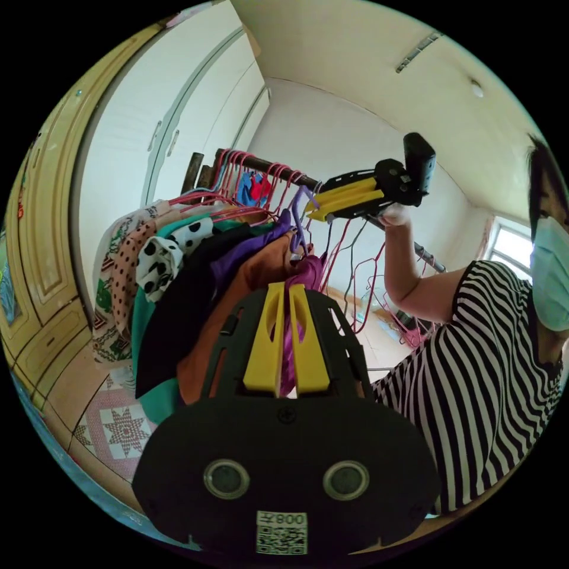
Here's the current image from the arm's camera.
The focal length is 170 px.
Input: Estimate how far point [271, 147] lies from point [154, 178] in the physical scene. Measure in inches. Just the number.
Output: 68.4
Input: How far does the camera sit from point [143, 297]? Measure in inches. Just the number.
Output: 8.4
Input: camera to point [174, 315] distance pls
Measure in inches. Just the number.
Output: 8.8
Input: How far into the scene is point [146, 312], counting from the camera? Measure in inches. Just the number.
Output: 8.8
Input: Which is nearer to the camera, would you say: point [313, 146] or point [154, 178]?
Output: point [154, 178]
